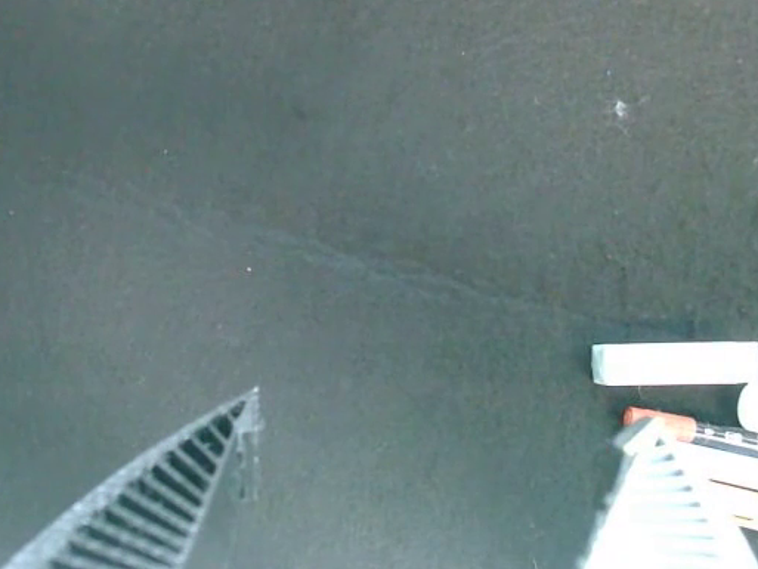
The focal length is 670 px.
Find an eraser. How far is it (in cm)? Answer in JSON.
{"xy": [655, 362], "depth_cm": 26.2}
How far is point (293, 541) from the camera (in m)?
0.280
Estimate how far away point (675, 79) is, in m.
0.279
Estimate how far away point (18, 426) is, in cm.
29.9
